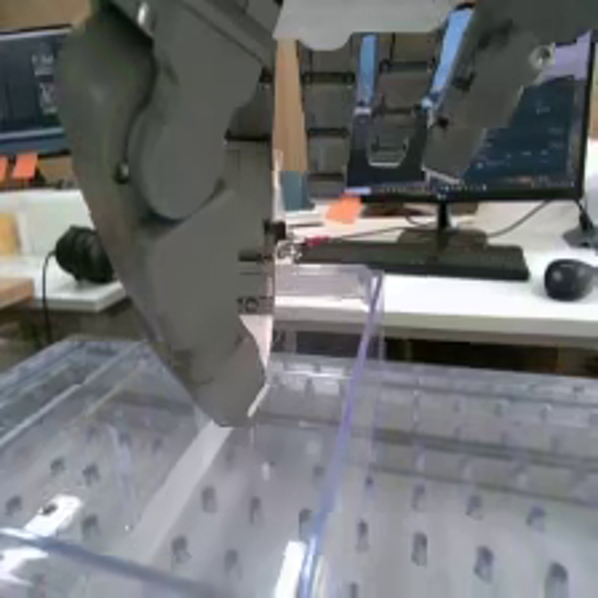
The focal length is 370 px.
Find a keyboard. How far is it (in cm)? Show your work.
Location: (481, 262)
Endpoints: (303, 256), (524, 263)
Size in pixels = √((524 - 303)² + (263 - 256)²) = 221 px
Actual size ≈ 42.7 cm
Depth = focal length · actual size / size in pixels = 370 · 42.7 / 221 = 71.5 cm
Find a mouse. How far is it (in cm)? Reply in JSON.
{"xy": [564, 278], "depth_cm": 54.4}
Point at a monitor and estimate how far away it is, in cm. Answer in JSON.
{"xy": [540, 153], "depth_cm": 76.4}
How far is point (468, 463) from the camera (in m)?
0.187
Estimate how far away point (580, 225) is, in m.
0.851
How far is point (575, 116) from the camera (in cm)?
73.5
